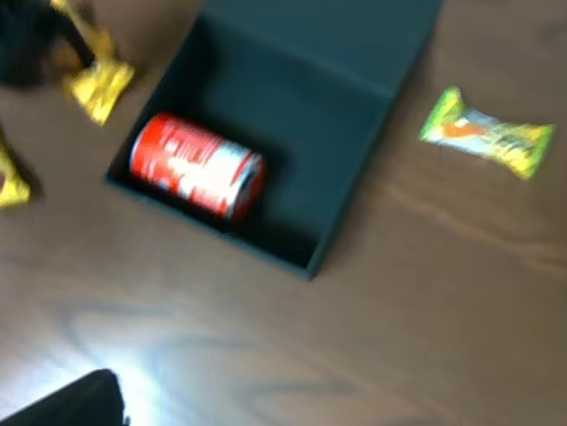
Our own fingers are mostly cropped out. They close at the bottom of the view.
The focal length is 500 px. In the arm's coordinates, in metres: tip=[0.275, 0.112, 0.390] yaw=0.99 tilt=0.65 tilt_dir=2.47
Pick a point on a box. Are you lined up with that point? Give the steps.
Box: pixel (305, 40)
Spot straight below the gripper: (325, 350)
Gap right in the picture ≈ -0.024 m
Gap up in the picture ≈ 0.281 m
Picture right, in the arm's axes = (cos(yaw), sin(yaw)) = (cos(0.99), sin(0.99)) = (0.549, 0.836)
Picture up, in the arm's axes = (-sin(yaw), cos(yaw)) = (-0.836, 0.549)
Move = gap right × picture right + gap up × picture up = -0.024 × (0.549, 0.836) + 0.281 × (-0.836, 0.549) = (-0.248, 0.134) m
Goal = tip + move = (0.275, 0.112) + (-0.248, 0.134) = (0.027, 0.246) m
Distance to move = √((-0.248)² + 0.134²) = 0.282 m
Lined up (within 0.02 m)? 0.282 ≥ 0.02, so no
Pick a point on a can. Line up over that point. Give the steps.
Can: pixel (187, 160)
Spot straight below the gripper: (325, 350)
Gap right in the picture ≈ -0.126 m
Gap up in the picture ≈ 0.164 m
Picture right, in the arm's axes = (cos(yaw), sin(yaw)) = (cos(0.99), sin(0.99)) = (0.549, 0.836)
Picture up, in the arm's axes = (-sin(yaw), cos(yaw)) = (-0.836, 0.549)
Move = gap right × picture right + gap up × picture up = -0.126 × (0.549, 0.836) + 0.164 × (-0.836, 0.549) = (-0.206, -0.015) m
Goal = tip + move = (0.275, 0.112) + (-0.206, -0.015) = (0.069, 0.097) m
Distance to move = √((-0.206)² + (-0.015)²) = 0.207 m
Lined up to begin with (within 0.02 m)? 0.207 ≥ 0.02, so no
